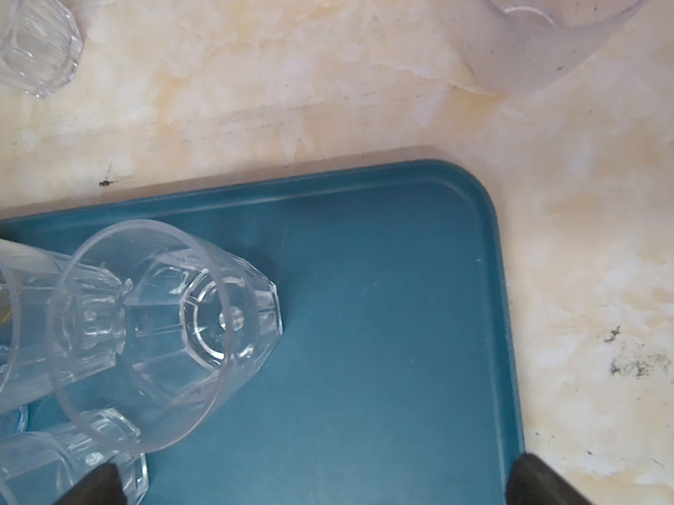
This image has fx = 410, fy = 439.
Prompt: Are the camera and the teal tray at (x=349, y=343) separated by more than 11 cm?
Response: yes

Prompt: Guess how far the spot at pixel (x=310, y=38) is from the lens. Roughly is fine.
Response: The range from the camera to the spot at pixel (x=310, y=38) is 26 cm.

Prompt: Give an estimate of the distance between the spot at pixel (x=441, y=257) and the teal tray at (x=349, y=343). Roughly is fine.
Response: Taking depth into account, the spot at pixel (x=441, y=257) and the teal tray at (x=349, y=343) are 7 cm apart.

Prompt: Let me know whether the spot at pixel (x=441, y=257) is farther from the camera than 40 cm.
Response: no

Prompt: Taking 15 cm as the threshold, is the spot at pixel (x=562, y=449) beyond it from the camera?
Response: yes

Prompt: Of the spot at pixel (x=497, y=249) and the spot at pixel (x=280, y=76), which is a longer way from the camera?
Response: Of the spot at pixel (x=497, y=249) and the spot at pixel (x=280, y=76), the more remote from the camera is the spot at pixel (x=280, y=76).

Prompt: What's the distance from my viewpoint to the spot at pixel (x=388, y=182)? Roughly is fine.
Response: Along the camera's viewing axis, the spot at pixel (x=388, y=182) is 24 cm out.

